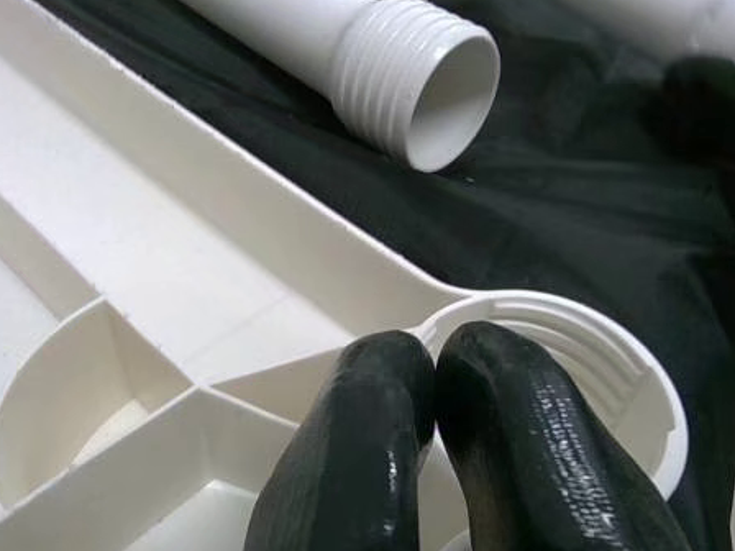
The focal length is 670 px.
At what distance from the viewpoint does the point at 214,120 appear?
240 mm

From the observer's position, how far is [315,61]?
23.0 cm

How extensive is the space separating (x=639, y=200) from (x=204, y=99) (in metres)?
0.16

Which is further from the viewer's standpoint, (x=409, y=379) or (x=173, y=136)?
(x=173, y=136)

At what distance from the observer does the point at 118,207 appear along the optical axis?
19.5cm

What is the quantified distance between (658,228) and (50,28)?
20.9 centimetres

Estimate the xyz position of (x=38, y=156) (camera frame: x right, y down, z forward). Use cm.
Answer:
(-10.0, -3.6, 20.6)

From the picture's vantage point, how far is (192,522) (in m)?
0.13

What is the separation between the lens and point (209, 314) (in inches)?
6.66

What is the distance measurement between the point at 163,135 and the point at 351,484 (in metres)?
0.16

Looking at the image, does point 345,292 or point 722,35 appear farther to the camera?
point 722,35

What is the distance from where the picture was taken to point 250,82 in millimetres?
256

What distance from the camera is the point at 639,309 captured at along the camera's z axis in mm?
196

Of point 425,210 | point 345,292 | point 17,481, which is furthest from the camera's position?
point 425,210

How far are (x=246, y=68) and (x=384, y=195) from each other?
0.282 ft

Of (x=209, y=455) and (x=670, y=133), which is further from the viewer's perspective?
(x=670, y=133)

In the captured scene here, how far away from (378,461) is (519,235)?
0.16m

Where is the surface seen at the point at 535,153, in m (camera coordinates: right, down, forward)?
(0.062, -0.045, 0.247)

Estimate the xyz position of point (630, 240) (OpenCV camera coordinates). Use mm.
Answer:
(87, -12, 219)

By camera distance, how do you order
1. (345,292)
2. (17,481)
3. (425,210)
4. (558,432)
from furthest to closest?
(425,210) → (345,292) → (17,481) → (558,432)

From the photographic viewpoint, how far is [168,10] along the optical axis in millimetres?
281

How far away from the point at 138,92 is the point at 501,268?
0.12 meters

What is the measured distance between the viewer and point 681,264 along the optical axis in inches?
8.46
